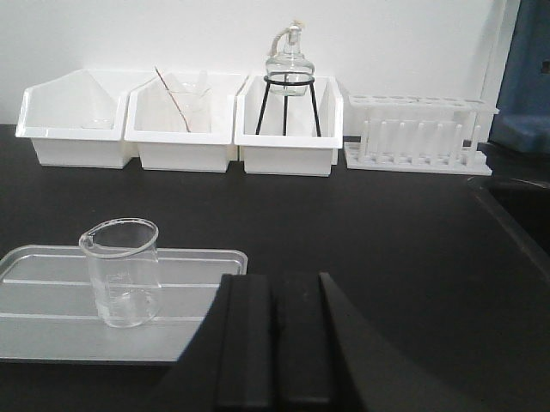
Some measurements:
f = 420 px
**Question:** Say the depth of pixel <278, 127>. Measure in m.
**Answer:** about 0.783 metres

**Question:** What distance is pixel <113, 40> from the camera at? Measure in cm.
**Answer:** about 78.3 centimetres

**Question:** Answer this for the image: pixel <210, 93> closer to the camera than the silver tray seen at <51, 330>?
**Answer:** no

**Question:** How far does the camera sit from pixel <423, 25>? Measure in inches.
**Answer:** about 29.3 inches

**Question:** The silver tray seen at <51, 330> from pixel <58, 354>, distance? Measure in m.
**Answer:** about 0.027 metres

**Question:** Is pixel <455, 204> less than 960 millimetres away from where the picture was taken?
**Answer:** yes

